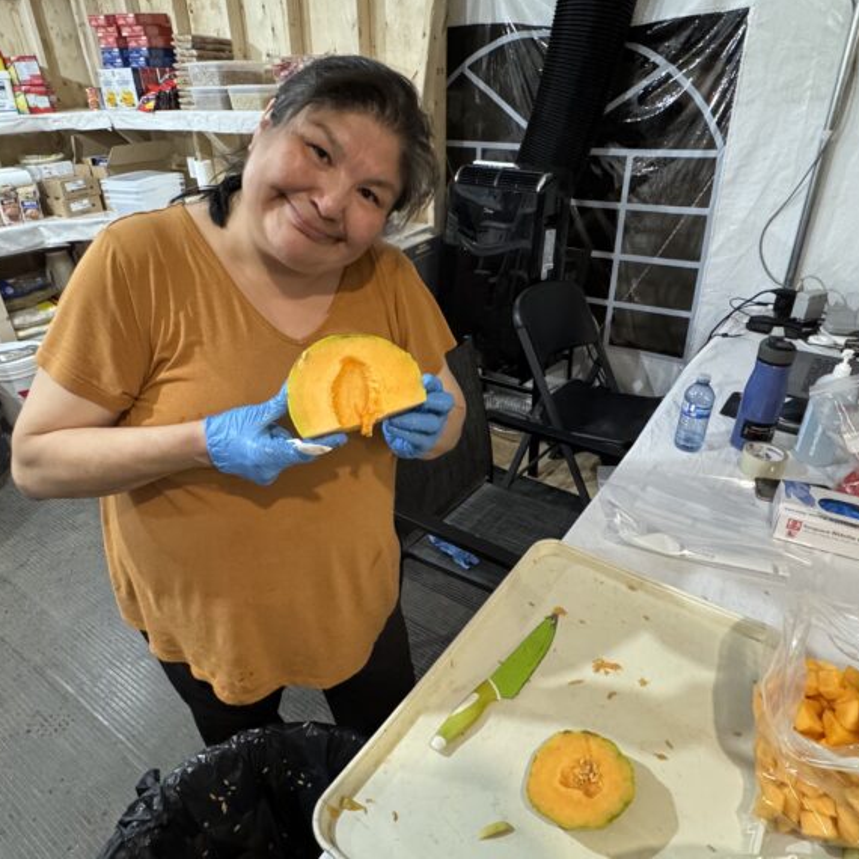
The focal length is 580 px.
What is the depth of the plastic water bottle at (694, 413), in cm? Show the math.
Edge pixels: (706, 375), (685, 451)
Physical size across the line of sight: about 20.3 cm
Apparent size = sqrt((706 - 685)^2 + (451 - 375)^2) = 79 px
Distance from the camera = focal length * physical size / apparent size = 580 * 20.3 / 79 = 149.0 cm
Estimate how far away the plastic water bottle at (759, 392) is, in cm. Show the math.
Edge pixels: (775, 336), (739, 449)
Physical size across the line of sight: about 29.0 cm
Apparent size = sqrt((775 - 739)^2 + (449 - 336)^2) = 119 px
Distance from the camera = focal length * physical size / apparent size = 580 * 29.0 / 119 = 141.3 cm
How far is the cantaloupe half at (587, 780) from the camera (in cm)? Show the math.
Edge pixels: (524, 780), (636, 780)
Physical size across the line of sight: about 12.8 cm
Apparent size = 636 - 524 = 112 px
Distance from the camera = focal length * physical size / apparent size = 580 * 12.8 / 112 = 66.3 cm
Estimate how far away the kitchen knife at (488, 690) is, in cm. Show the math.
Edge pixels: (562, 613), (432, 748)
Physical size across the line of sight: about 25.4 cm
Apparent size = sqrt((562 - 432)^2 + (748 - 613)^2) = 187 px
Distance from the camera = focal length * physical size / apparent size = 580 * 25.4 / 187 = 78.8 cm
